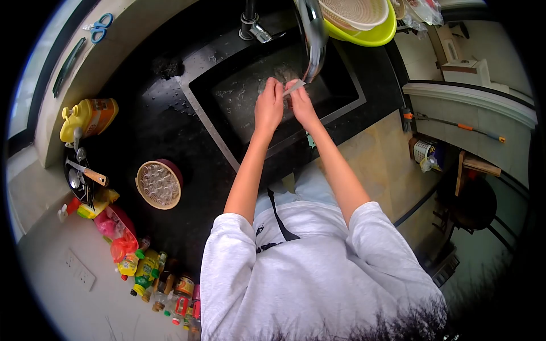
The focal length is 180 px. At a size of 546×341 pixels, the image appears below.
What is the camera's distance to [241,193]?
1.185 ft

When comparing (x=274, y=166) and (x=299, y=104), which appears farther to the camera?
(x=274, y=166)

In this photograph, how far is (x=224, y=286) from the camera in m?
0.226

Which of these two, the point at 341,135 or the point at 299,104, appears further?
the point at 341,135

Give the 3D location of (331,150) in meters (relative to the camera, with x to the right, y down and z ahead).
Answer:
(0.129, -0.043, 0.385)

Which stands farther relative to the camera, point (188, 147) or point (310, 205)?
point (310, 205)

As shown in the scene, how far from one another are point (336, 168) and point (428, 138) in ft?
5.727

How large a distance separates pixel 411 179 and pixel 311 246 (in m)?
2.185

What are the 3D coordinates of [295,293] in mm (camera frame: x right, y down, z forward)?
(34, 203, 232)

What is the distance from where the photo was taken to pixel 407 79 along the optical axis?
1.181 m

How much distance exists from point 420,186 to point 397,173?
0.676m

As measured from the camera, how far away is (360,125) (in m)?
0.543

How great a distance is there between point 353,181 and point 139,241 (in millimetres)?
835

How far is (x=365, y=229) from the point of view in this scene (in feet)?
0.974

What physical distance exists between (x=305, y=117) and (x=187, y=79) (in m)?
0.352

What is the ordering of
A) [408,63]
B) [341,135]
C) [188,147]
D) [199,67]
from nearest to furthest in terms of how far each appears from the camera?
[199,67]
[188,147]
[341,135]
[408,63]

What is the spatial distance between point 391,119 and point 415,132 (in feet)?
1.269

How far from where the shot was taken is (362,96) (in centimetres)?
50.1

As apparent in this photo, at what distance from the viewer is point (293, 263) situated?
30.4cm

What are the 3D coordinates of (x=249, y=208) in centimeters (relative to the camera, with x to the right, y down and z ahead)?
(-5.5, 8.4, 36.9)

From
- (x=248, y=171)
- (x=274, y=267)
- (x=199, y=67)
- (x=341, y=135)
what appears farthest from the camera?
(x=341, y=135)

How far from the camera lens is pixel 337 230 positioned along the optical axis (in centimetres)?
45.4

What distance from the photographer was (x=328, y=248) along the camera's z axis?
1.027ft
